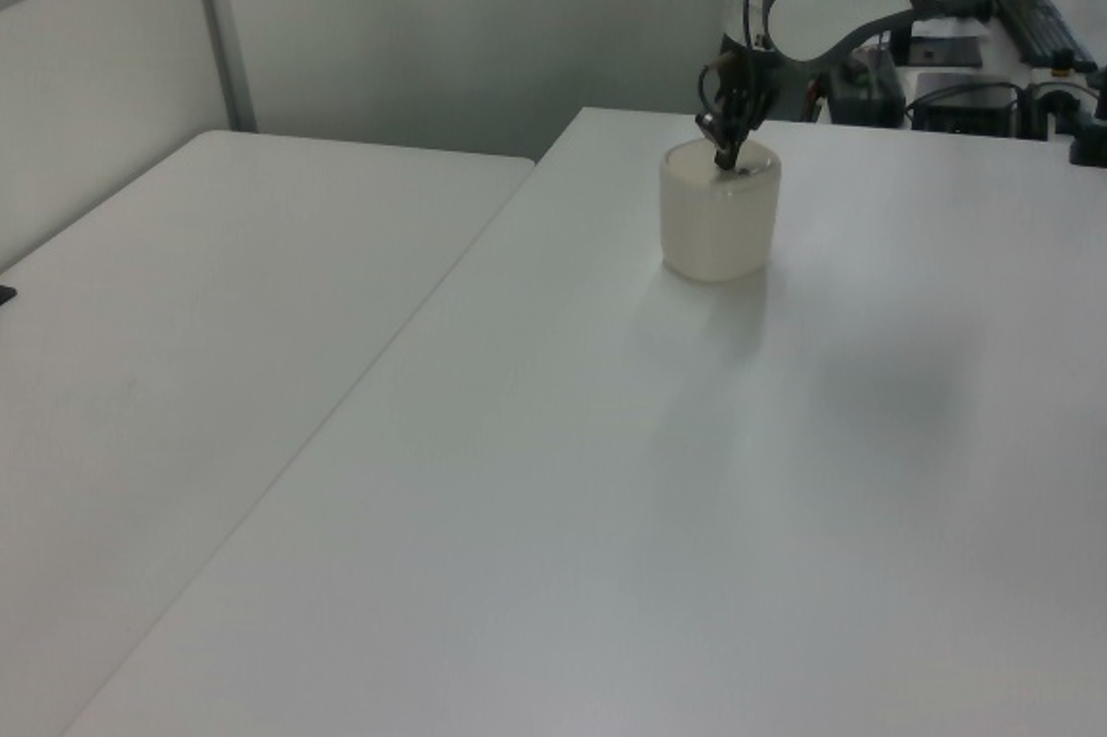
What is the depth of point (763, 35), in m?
1.198
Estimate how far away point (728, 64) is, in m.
1.253
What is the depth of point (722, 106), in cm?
128.4
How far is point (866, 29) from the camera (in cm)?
103.9
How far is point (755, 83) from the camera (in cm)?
125.1
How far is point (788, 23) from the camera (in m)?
1.066
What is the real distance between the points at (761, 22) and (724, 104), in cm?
11.4
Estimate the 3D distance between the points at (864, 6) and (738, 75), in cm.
23.5
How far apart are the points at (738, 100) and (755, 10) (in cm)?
12.0
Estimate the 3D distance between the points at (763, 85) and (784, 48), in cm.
16.8
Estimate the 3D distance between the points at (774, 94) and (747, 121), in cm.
4.5
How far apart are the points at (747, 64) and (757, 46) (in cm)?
2.8
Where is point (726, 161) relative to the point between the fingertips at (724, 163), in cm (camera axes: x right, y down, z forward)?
-0.1, 0.1, -1.6
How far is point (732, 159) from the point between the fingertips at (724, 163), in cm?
1.9
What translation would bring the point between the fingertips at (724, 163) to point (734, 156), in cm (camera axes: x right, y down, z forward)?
0.8, -0.4, -2.0
